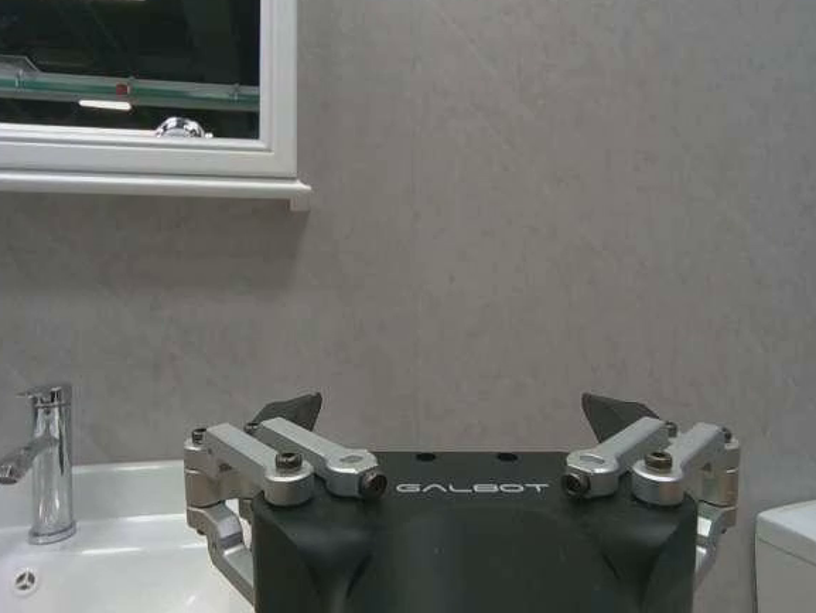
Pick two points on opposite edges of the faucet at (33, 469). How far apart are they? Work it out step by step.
Real span: about 19.2 cm
Opposite edges: (31, 390), (35, 544)
Span in the image = sqrt((35 - 31)^2 + (544 - 390)^2) = 154 px
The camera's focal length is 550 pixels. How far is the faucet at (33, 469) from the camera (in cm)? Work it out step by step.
Distance from the camera = focal length * real span / span in the image = 550 * 19.2 / 154 = 68.6 cm
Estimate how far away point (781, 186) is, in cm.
103.0
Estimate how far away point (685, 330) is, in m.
0.971
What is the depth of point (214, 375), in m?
0.809
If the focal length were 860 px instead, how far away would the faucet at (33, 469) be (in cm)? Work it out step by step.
Distance from the camera = focal length * real span / span in the image = 860 * 19.2 / 154 = 107.2 cm
